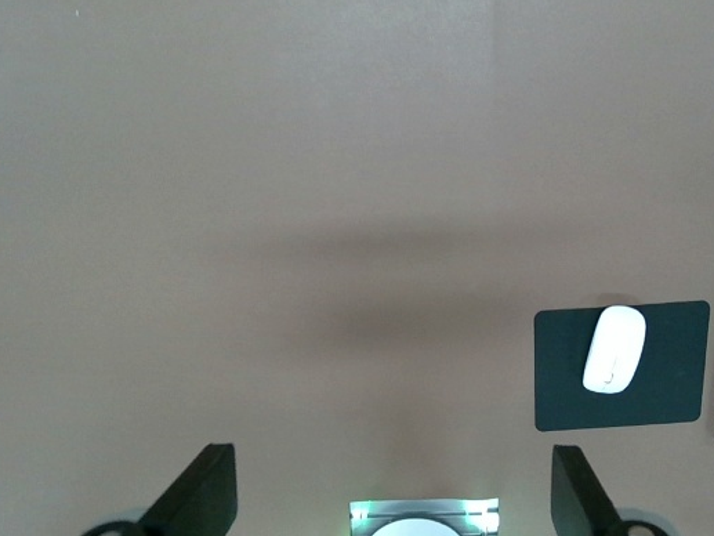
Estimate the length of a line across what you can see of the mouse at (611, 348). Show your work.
Actual size ≈ 6.0 cm
Edge pixels: (592, 344), (640, 356)
Apparent size = √((640 - 592)² + (356 - 344)²) = 49 px
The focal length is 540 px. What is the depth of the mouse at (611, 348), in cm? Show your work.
Depth = focal length · actual size / apparent size = 540 · 6.0 / 49 = 66.1 cm
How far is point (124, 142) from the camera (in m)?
0.568
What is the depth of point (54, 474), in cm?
68.8
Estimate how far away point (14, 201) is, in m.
0.585
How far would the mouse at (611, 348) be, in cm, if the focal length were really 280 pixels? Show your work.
Depth = focal length · actual size / apparent size = 280 · 6.0 / 49 = 34.3 cm
